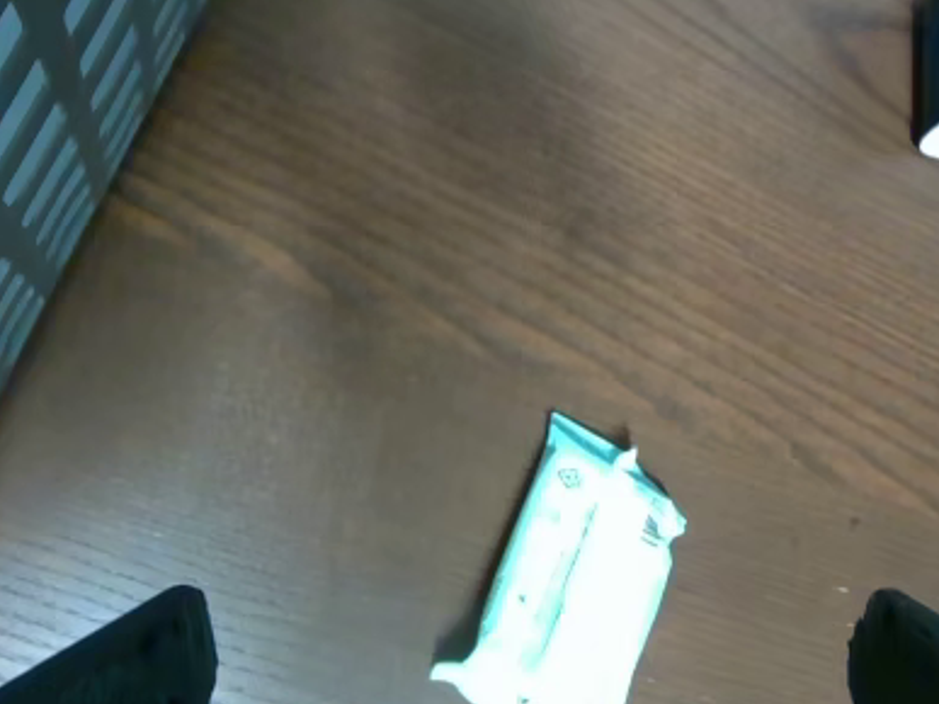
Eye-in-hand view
My fingers vs the pale green packet seen at (x=547, y=671): how far apart, left to right? Answer in a sentence.
=> Lining my fingers up with the pale green packet seen at (x=547, y=671) takes a sideways move of 0.9 centimeters right.
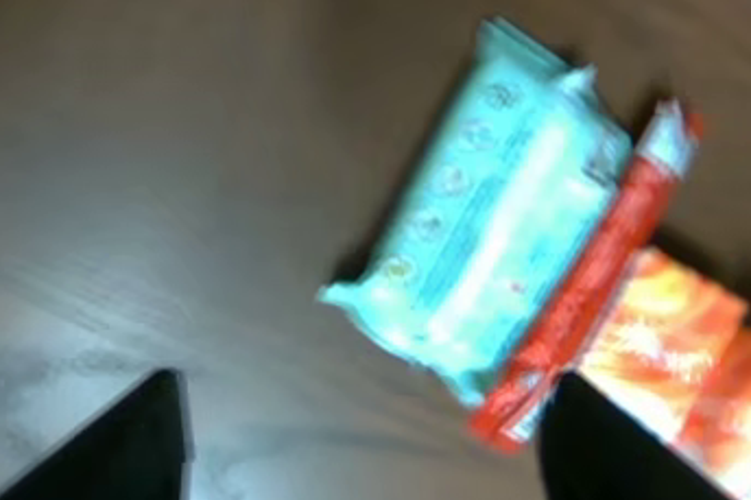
My fingers vs the teal packet seen at (x=516, y=177): how far apart, left to right? Answer in a sentence.
=> Lining my fingers up with the teal packet seen at (x=516, y=177) takes a sideways move of 5.8 centimeters right.
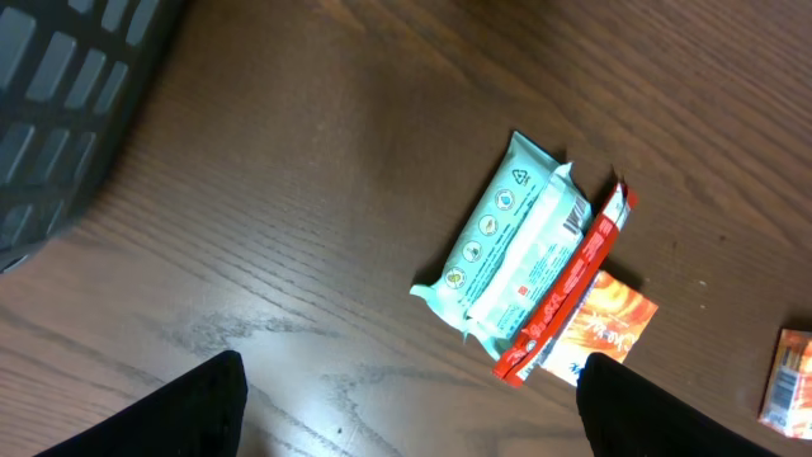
My fingers vs the teal packet seen at (x=520, y=239): how far apart, left to right? Answer in a sentence.
=> Lining my fingers up with the teal packet seen at (x=520, y=239) takes a sideways move of 6.9 centimeters right.
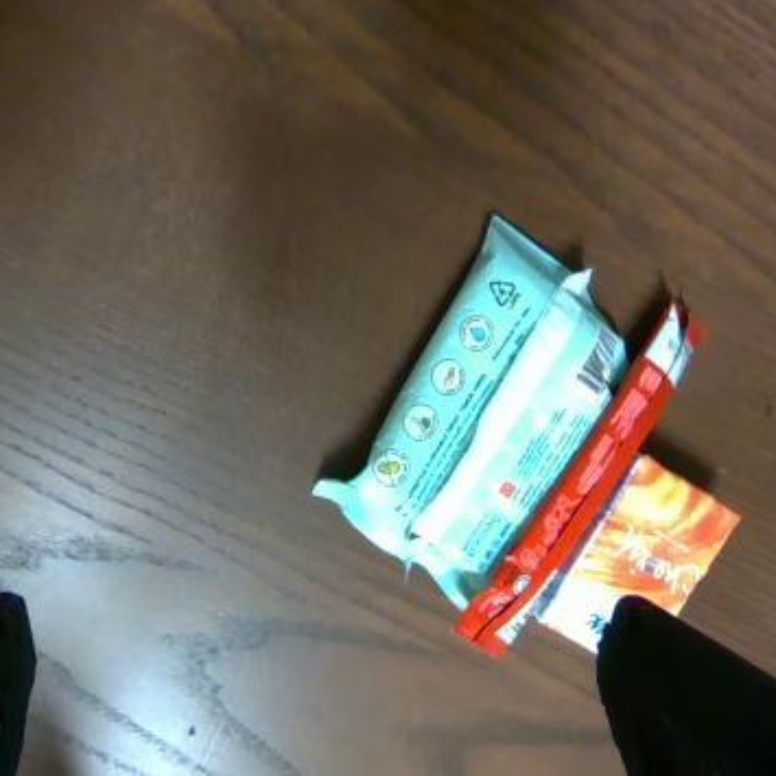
My fingers vs the teal packet seen at (x=503, y=401): how far apart, left to right? Answer in a sentence.
=> Lining my fingers up with the teal packet seen at (x=503, y=401) takes a sideways move of 6.9 centimeters right.
